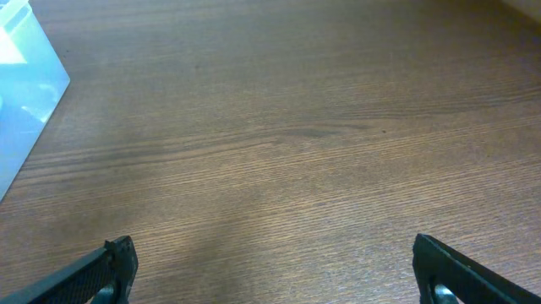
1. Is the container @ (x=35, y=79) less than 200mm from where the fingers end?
No.
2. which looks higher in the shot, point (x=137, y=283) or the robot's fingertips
The robot's fingertips.
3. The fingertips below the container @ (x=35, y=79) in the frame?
Yes.
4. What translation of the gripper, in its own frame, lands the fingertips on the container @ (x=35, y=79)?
Left 229mm; up 24mm; forward 196mm.
